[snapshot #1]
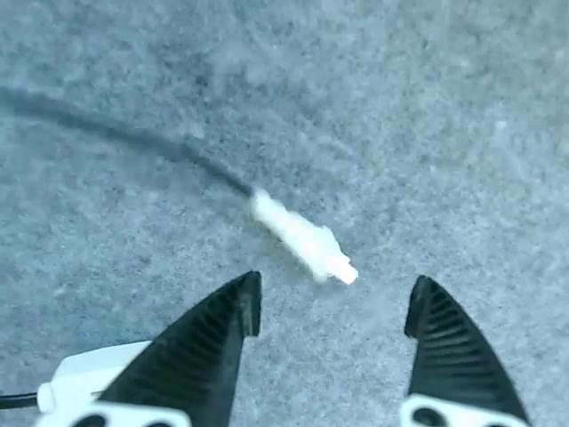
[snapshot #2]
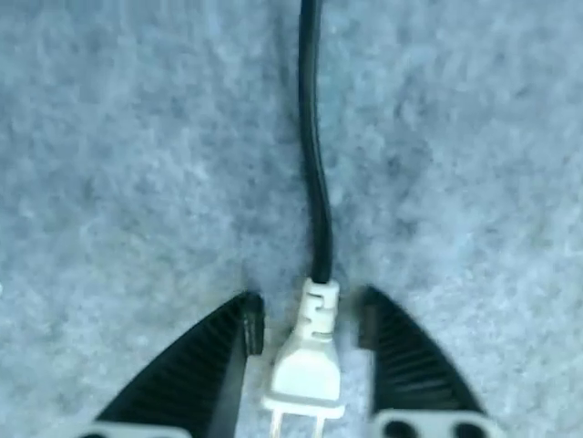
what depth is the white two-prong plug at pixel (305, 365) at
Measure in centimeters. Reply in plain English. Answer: Estimated at 10.8 centimetres.
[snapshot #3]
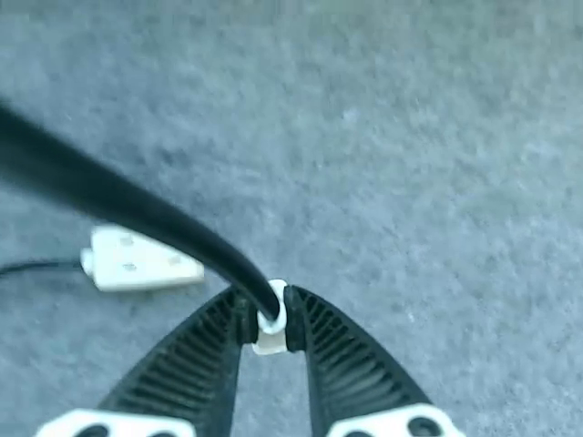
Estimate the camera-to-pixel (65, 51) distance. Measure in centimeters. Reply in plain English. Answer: It's roughly 21.8 centimetres from the lens.
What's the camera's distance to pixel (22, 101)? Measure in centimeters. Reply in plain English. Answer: 21.7 centimetres from the camera.
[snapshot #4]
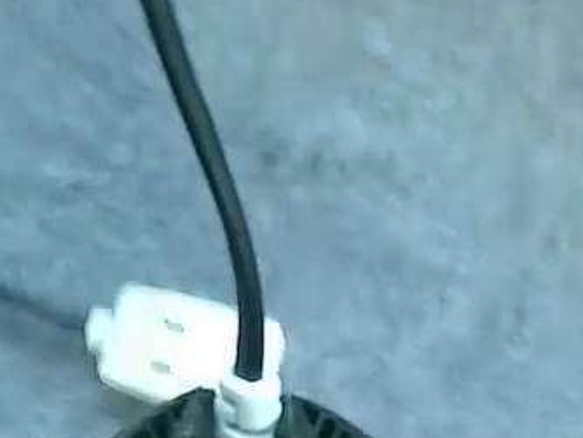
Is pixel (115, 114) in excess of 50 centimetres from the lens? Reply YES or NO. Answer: NO
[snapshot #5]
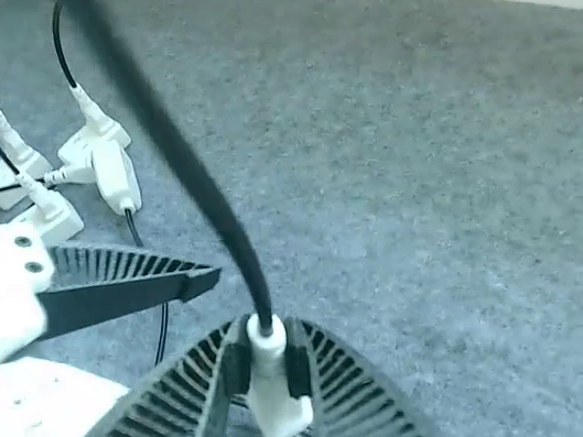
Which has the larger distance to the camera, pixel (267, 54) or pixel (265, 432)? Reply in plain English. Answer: Pixel (267, 54), by depth.
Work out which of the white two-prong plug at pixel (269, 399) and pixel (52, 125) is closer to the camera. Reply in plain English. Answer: Looks like the white two-prong plug at pixel (269, 399).
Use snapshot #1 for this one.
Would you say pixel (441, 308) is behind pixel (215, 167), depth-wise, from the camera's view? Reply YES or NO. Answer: NO
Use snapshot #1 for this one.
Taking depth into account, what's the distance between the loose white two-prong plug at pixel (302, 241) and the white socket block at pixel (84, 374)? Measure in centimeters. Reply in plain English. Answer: Around 9.8 centimetres.
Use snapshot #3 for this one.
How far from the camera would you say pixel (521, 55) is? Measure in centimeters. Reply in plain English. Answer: About 21.4 centimetres from the camera.
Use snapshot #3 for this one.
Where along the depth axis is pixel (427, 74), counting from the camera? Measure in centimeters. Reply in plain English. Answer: Close to 21.4 centimetres.
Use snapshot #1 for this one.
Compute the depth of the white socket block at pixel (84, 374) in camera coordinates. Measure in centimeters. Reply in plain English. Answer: Estimated at 15.4 centimetres.
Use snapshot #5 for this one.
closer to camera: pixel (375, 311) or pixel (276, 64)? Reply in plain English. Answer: Pixel (375, 311).
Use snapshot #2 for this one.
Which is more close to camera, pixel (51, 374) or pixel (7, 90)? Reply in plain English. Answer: It looks like pixel (7, 90) is nearer.
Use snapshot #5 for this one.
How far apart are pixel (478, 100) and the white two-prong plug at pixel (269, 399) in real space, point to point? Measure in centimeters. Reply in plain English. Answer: Looks like 29.1 centimetres.
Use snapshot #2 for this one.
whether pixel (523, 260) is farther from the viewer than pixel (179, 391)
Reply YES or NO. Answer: YES
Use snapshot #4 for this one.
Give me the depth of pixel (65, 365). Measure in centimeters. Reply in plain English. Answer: It's about 23.8 centimetres away.
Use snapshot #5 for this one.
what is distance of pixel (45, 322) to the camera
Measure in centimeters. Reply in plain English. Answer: The depth is 13.8 centimetres.
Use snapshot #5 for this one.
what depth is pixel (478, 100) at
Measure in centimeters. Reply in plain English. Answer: Pixel (478, 100) sits about 34.9 centimetres away.
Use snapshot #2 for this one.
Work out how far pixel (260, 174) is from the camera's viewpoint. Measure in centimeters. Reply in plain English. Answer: About 10.3 centimetres from the camera.
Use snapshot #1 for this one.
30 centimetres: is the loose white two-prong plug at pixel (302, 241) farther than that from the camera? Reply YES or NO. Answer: NO
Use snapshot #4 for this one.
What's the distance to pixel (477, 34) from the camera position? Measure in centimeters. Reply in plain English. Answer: Pixel (477, 34) sits about 25.6 centimetres away.
